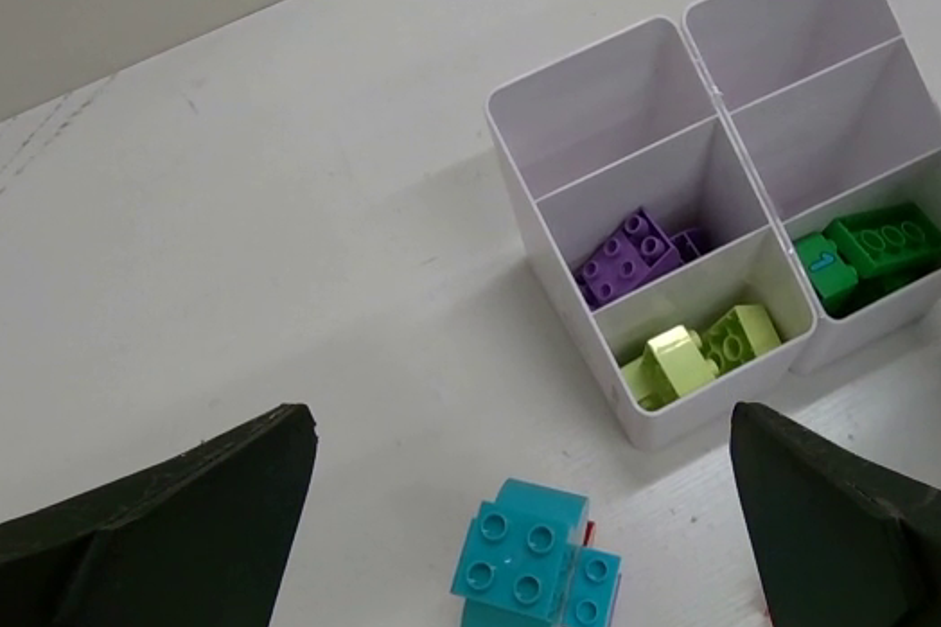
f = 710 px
Tell me, which is farther from the gripper's fingertips: the purple brick near (636, 252) or the white tray near (767, 121)? Answer: white tray
Would the gripper need to travel left to come in line with the green brick near (888, 241), which stays still? Answer: no
Down or up in the picture: which way must the white tray near (767, 121) go to end up at the green brick near (888, 241)? Answer: down
